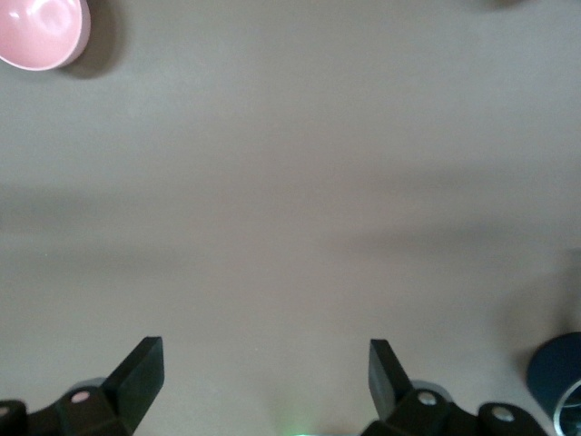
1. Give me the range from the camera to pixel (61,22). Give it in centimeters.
45.6 cm
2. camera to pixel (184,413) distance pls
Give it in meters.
0.646 m
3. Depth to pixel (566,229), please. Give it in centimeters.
51.7 cm
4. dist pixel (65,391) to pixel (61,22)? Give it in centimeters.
61.4 cm
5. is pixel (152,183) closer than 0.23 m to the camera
no
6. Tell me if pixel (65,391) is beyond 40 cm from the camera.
yes
